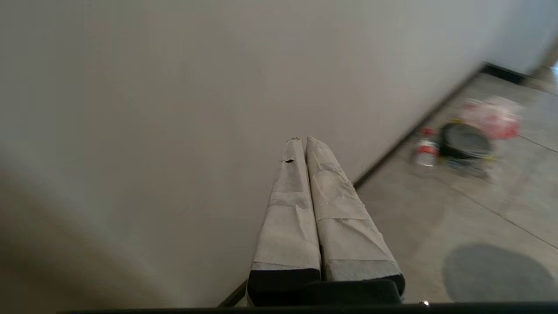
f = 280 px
(1) Distance of the surface at (506, 138) from the lens?
Solution: About 42 in.
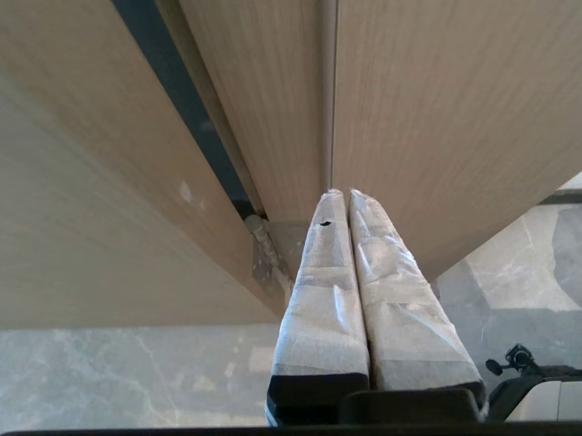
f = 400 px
(2) Distance of the surface at (353, 82) from the lens?
Solution: About 7 in.
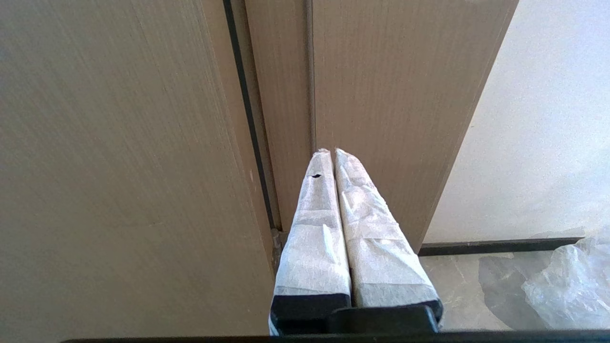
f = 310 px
(3) Distance of the surface at (455, 55) from the lens?
Solution: About 12 in.
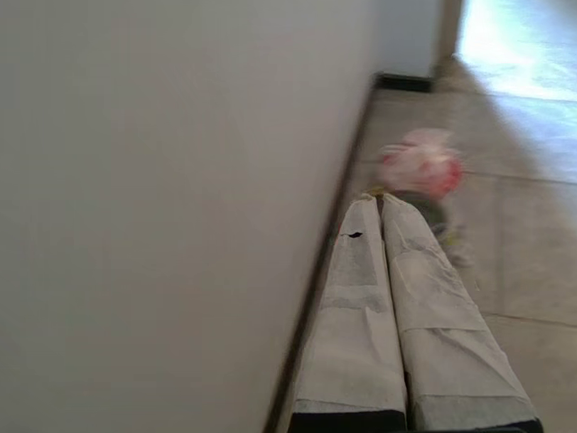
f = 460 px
(4) Distance of the surface at (40, 262) from the lens?
Solution: About 11 in.
